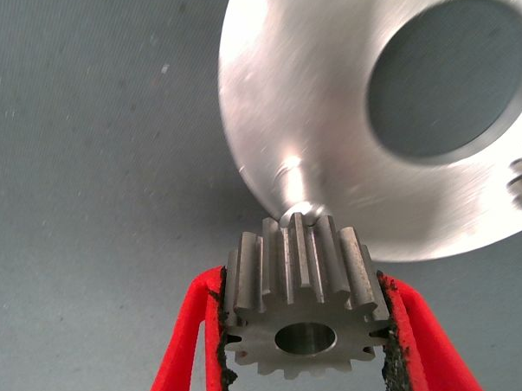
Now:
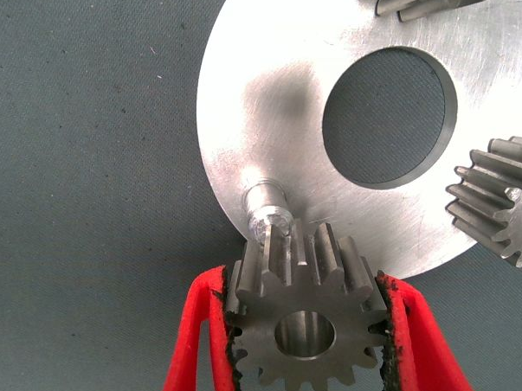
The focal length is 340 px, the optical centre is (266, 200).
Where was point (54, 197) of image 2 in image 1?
[81, 195]
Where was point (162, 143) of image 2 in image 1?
[177, 138]
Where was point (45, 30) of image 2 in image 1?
[37, 29]
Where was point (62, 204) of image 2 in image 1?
[90, 201]
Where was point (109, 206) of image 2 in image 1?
[134, 201]
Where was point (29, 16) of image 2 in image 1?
[18, 15]
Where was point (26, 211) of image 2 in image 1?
[59, 209]
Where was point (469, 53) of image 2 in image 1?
out of view
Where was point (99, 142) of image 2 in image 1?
[114, 141]
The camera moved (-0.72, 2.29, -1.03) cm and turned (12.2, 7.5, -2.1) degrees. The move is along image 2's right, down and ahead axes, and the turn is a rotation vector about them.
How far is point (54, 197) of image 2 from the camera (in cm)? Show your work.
Match in image 1: (81, 195)
Lens distortion: small
Without the rotation = (81, 195) rotated by (-12.2, -7.5, 2.1) degrees = (13, 263)
Shift in y = 263 - 197 = 66 px
Pixels from centre = 263 - 200 = 63 px
Depth = (focal length * move down - pixels from centre * move ahead) / shift = (340 * 2.29 - 63 * (-1.03)) / 66 = (778.6 - (-64.89)) / 66 = 843.49 / 66 = 12.8 cm
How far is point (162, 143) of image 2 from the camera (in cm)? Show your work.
Match in image 1: (177, 138)
Lens distortion: small
Without the rotation = (177, 138) rotated by (-12.2, -7.5, 2.1) degrees = (130, 206)
Shift in y = 206 - 143 = 63 px
Pixels from centre = 206 - 200 = 6 px
Depth = (focal length * move down - pixels from centre * move ahead) / shift = (340 * 2.29 - 6 * (-1.03)) / 63 = (778.6 - (-6.18)) / 63 = 784.78 / 63 = 12.5 cm
